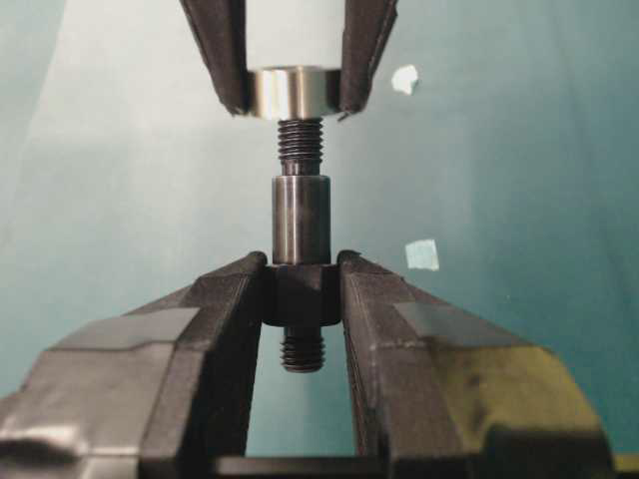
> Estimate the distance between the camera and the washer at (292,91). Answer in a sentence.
The camera sees the washer at (292,91) at a depth of 150 mm.
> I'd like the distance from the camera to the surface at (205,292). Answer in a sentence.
The camera sees the surface at (205,292) at a depth of 116 mm.
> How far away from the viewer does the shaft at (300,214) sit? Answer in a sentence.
Along the camera's viewing axis, the shaft at (300,214) is 157 mm out.
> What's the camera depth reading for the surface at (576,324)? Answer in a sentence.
The depth of the surface at (576,324) is 209 mm.
